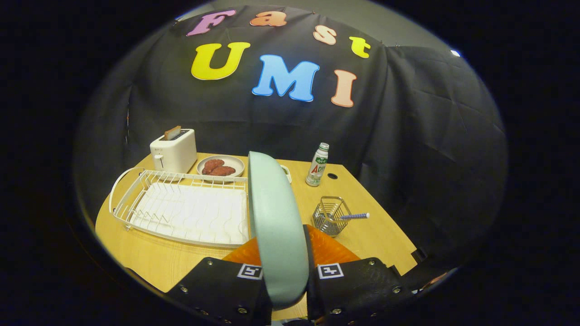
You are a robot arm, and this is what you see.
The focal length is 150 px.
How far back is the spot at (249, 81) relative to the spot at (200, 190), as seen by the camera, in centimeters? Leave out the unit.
21.9

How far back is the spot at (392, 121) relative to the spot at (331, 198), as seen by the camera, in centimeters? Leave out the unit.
38.2

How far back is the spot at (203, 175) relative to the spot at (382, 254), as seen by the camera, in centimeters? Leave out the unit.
10.7

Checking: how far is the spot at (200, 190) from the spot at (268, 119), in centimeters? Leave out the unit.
55.5

